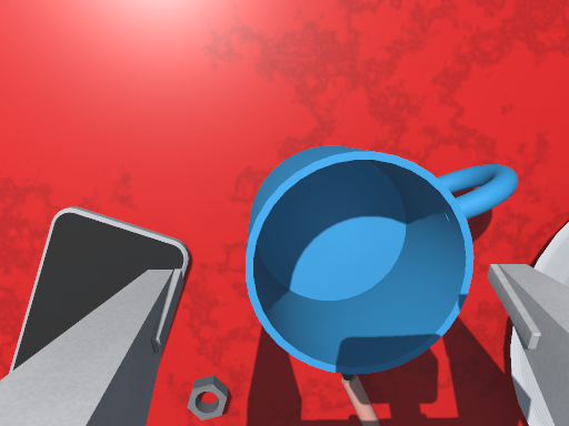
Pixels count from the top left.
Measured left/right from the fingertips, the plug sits 3 centimetres to the right.
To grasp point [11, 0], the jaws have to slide left.
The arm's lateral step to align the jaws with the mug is 3 centimetres to the right.
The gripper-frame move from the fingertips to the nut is 6 centimetres to the left, 15 centimetres down and 8 centimetres forward.
